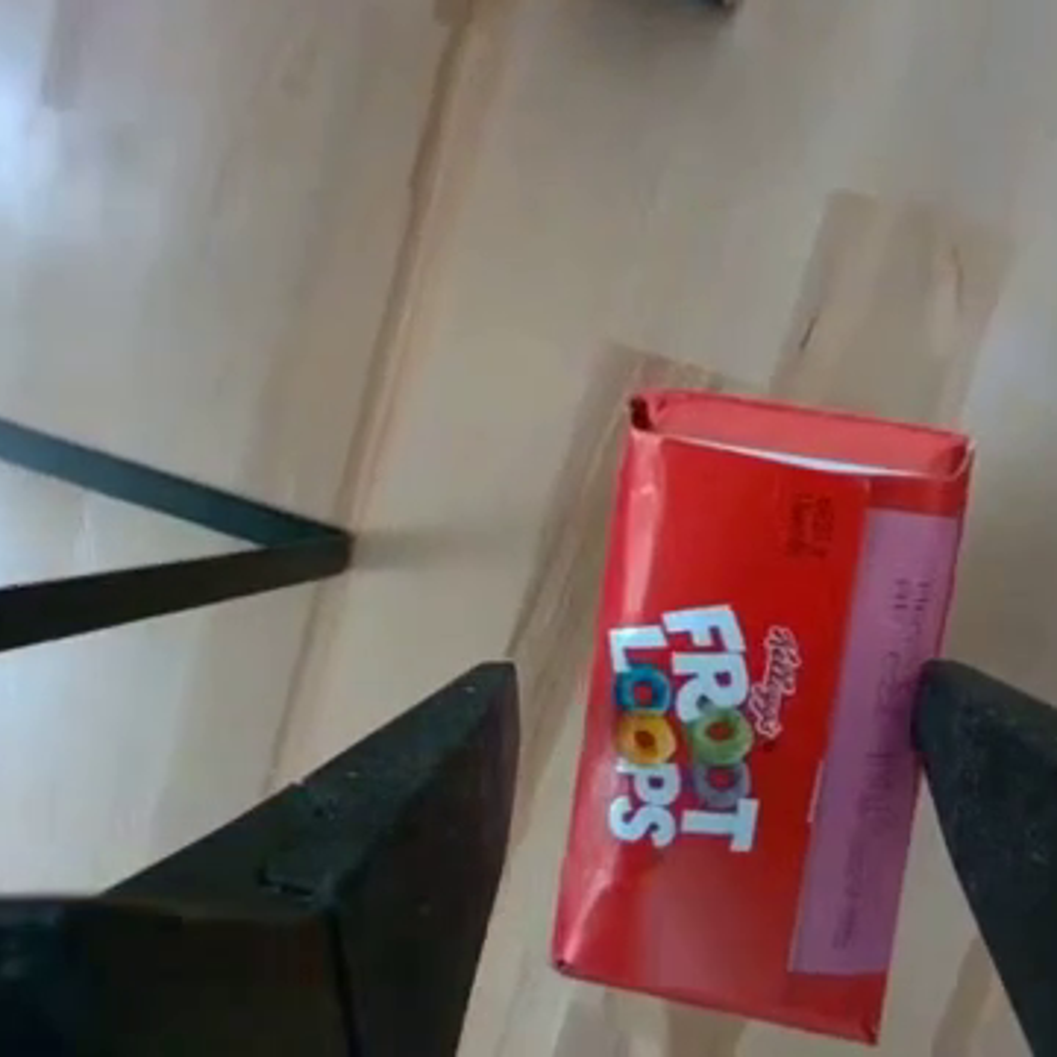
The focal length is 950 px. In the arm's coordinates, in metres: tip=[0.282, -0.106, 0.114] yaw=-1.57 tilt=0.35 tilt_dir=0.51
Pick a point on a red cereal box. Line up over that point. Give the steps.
Red cereal box: at (738, 838)
Where the gripper would land: (724, 703)
Offset right in the image ≈ 0.002 m
Offset up in the image ≈ -0.015 m
Image right, in the arm's axes = (cos(yaw), sin(yaw)) = (cos(-1.57), sin(-1.57)) = (0.001, -1.000)
Image up, in the arm's axes = (-sin(yaw), cos(yaw)) = (1.000, 0.001)
Move = offset right × image right + offset up × image up = 0.002 × (0.001, -1.000) + (-0.015) × (1.000, 0.001) = (-0.015, -0.002) m
Goal = tip + move = (0.282, -0.106) + (-0.015, -0.002) = (0.267, -0.108) m
Length of the move = √((-0.015)² + (-0.002)²) = 0.015 m
Lined up before moving (within 0.02 m)? 0.015 < 0.02, so yes
